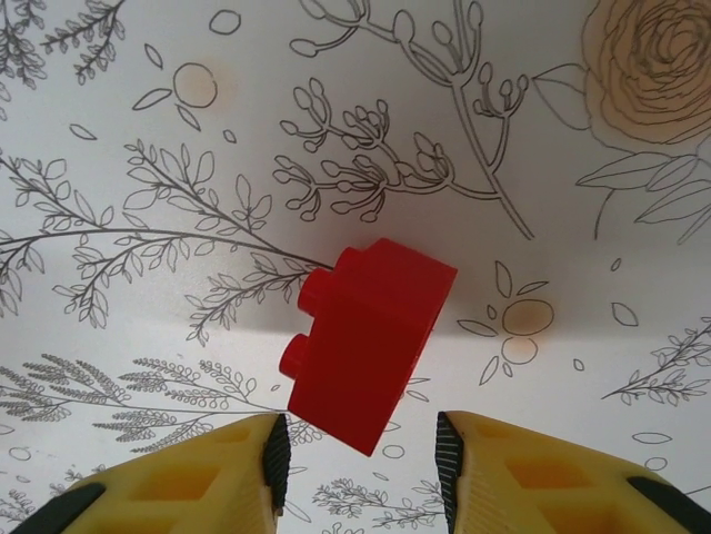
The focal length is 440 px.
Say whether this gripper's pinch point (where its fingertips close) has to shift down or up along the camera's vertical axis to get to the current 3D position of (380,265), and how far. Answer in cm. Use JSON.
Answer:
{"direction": "up", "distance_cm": 3.6}

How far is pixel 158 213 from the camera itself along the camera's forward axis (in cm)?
10.1

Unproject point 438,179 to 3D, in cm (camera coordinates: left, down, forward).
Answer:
(-1.8, -1.9, 9.6)

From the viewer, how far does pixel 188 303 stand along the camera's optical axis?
111 millimetres

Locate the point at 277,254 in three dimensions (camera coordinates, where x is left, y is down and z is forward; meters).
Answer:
(0.020, -0.003, 0.105)

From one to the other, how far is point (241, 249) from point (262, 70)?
0.04 meters

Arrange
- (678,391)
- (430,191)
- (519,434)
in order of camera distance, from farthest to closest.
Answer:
1. (678,391)
2. (430,191)
3. (519,434)

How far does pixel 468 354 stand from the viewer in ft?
0.38

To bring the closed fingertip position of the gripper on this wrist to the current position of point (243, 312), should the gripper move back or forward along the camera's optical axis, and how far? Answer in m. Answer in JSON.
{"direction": "forward", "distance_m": 0.018}

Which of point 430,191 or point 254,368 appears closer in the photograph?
point 430,191

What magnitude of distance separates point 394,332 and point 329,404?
22 mm

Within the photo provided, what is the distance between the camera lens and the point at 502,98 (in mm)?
89

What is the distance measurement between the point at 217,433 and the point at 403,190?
0.06m

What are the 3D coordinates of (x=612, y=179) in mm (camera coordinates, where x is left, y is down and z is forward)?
(-56, -19, 95)

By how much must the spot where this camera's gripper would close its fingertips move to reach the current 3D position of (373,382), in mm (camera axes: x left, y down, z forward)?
(-2, -13, -8)

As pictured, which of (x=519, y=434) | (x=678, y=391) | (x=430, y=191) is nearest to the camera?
(x=519, y=434)

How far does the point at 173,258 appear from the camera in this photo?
106 millimetres

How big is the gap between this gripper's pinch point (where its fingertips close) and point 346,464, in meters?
0.05

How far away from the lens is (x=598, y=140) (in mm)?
92

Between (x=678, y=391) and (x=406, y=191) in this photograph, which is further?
(x=678, y=391)

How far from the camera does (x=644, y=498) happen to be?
2.26 inches

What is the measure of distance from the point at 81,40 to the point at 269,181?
46mm

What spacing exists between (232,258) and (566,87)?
82 millimetres

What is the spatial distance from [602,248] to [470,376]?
4.7 centimetres

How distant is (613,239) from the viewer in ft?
0.33

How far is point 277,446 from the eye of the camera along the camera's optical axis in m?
0.08

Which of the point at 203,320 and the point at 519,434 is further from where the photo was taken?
the point at 203,320
